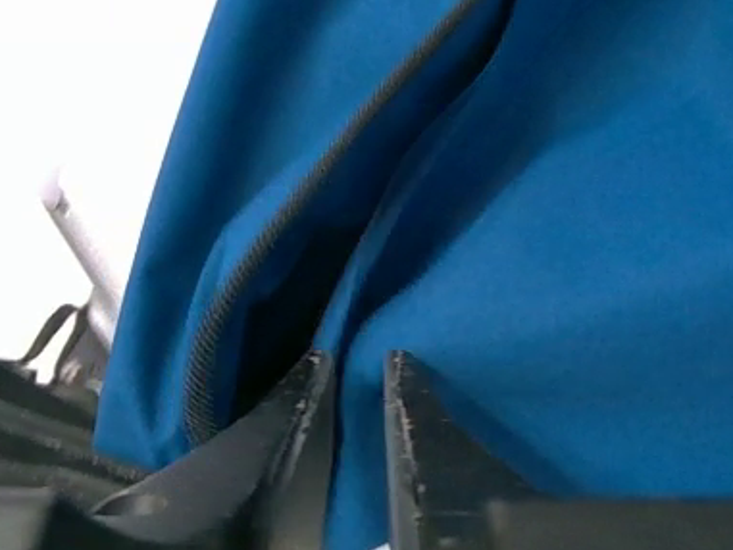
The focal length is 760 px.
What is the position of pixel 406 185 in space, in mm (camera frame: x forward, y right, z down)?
(162, 9, -19)

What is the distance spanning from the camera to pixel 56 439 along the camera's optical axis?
195 millimetres

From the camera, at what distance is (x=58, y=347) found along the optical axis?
0.646m

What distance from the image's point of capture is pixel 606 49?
16.4 centimetres

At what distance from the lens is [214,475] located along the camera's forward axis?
82 millimetres

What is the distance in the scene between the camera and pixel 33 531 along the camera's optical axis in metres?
0.032

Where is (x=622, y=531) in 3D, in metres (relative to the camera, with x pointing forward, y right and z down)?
(0.029, 0.010, 0.010)

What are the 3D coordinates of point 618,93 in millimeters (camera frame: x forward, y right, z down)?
(164, 56, -41)

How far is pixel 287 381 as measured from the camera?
0.120 metres

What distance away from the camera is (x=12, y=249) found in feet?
2.523

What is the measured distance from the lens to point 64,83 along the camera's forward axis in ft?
2.335

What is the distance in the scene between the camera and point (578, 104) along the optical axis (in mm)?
165
